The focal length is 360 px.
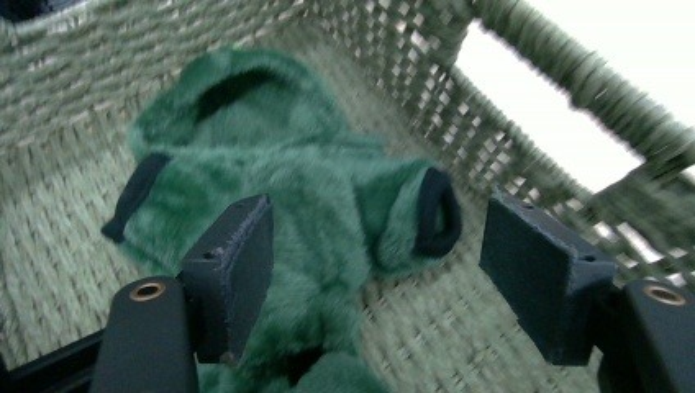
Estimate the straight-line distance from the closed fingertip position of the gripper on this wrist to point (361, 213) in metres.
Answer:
0.053

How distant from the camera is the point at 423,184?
0.528ft

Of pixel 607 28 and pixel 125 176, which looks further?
pixel 607 28

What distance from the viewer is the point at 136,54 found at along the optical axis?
227mm

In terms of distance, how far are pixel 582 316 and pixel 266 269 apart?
0.073 metres

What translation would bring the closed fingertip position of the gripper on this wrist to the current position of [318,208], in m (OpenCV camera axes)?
(-0.022, -0.002, 0.045)

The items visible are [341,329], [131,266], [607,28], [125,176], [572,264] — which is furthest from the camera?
[607,28]

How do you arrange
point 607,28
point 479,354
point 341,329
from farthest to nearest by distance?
point 607,28 > point 479,354 > point 341,329

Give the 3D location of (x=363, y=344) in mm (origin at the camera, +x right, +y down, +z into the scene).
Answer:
(8, 77, 185)

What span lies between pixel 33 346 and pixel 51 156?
118 mm

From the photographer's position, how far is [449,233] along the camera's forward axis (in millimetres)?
174

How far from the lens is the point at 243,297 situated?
0.261ft

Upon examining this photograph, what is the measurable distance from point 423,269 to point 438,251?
30mm

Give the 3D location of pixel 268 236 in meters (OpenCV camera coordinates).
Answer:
(-0.022, 0.011, 0.097)

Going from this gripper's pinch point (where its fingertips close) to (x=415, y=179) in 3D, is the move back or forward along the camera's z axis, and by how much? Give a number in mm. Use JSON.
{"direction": "forward", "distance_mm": 49}

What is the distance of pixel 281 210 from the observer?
0.158 metres

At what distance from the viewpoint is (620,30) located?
269 millimetres

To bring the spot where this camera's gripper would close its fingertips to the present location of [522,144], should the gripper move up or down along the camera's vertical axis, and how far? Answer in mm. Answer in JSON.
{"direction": "up", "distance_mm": 30}

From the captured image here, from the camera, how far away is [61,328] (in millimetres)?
192

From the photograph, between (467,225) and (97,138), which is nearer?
(467,225)

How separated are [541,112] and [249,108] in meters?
0.194

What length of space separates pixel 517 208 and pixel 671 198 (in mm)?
60

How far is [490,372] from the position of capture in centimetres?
17.7

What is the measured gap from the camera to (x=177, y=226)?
0.164m

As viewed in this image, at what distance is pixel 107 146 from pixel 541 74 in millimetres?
253

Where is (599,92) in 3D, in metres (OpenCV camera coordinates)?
(0.076, -0.032, 0.107)
